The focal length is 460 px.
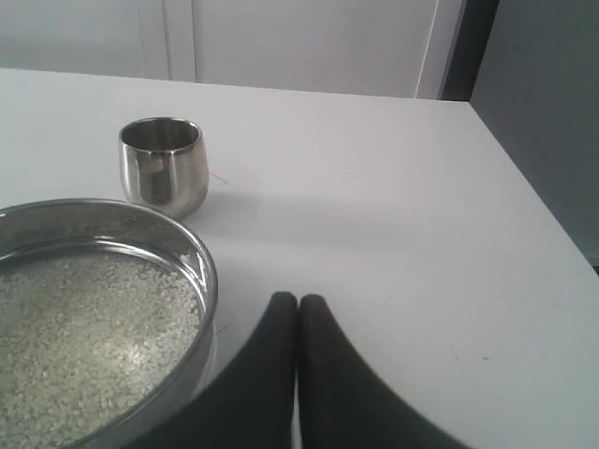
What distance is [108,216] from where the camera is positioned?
0.364 meters

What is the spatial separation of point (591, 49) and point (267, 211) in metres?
0.886

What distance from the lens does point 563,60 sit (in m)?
0.985

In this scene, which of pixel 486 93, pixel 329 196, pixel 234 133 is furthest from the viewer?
pixel 486 93

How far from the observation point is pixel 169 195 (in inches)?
15.44

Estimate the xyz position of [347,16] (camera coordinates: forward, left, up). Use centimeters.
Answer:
(104.7, -11.2, 42.8)

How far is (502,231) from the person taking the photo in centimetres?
45.0

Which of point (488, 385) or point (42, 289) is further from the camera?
point (42, 289)

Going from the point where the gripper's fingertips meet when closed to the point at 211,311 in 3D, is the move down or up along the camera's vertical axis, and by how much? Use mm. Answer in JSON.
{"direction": "down", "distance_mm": 31}

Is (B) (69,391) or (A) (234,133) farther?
(A) (234,133)

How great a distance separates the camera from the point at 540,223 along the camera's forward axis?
0.467 m

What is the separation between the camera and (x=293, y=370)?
0.092m

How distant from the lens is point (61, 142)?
1.759 feet

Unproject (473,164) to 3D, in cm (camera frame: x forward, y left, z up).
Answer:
(56.7, -21.4, 5.1)

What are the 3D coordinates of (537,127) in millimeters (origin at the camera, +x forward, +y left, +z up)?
(1076, -554, 181)

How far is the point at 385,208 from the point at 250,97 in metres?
0.325

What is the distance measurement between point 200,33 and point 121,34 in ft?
0.664

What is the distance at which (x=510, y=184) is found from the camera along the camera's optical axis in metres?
0.530

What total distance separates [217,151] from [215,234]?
163 millimetres

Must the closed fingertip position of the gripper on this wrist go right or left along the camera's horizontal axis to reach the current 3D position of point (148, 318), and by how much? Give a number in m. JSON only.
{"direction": "left", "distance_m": 0.103}

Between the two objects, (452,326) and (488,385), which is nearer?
(488,385)

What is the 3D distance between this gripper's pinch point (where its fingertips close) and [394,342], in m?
0.227

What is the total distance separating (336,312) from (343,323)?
0.42 inches

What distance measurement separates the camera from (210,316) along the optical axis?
0.272 metres

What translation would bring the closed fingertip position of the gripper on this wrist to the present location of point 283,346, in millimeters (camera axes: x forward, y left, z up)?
(-32, 2, 5)

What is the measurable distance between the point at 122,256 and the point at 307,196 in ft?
0.625

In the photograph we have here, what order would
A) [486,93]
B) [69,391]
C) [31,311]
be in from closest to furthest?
[69,391] → [31,311] → [486,93]
